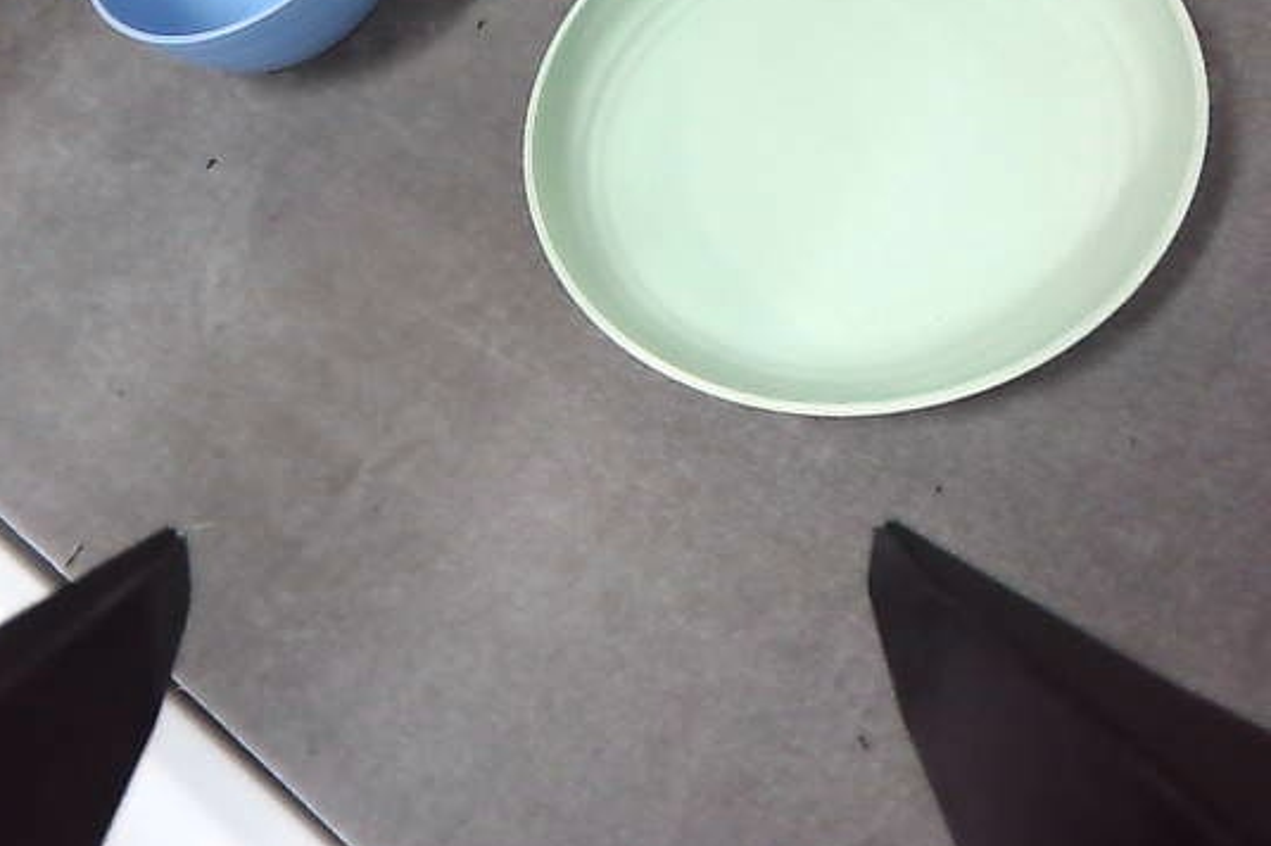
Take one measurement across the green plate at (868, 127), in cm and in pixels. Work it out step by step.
Actual span ~ 19.7 cm
Edges: (528, 131), (1205, 131)
Apparent span = 1205 - 528 = 677 px
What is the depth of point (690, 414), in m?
0.332
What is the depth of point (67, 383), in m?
0.409
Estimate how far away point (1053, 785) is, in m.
0.087
